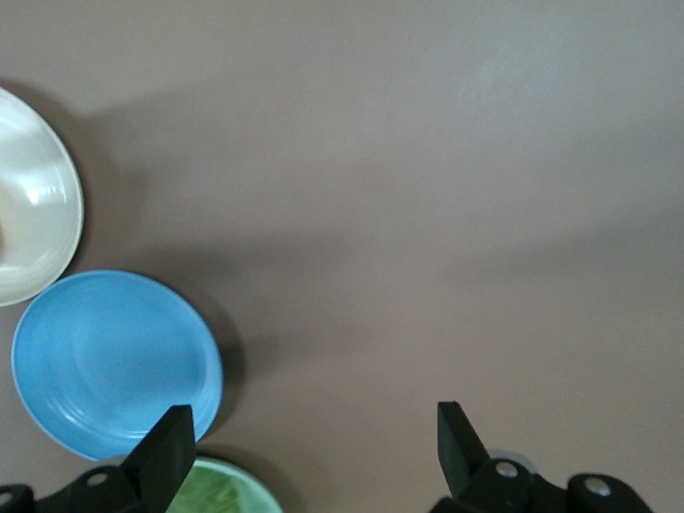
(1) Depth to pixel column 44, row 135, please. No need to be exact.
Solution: roughly 35 centimetres
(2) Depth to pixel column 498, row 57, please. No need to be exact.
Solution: roughly 34 centimetres
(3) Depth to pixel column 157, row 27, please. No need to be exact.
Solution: roughly 34 centimetres
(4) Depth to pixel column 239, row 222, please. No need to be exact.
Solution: roughly 38 centimetres
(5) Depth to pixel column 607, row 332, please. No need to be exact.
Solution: roughly 39 centimetres
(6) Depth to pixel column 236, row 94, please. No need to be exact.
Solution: roughly 35 centimetres
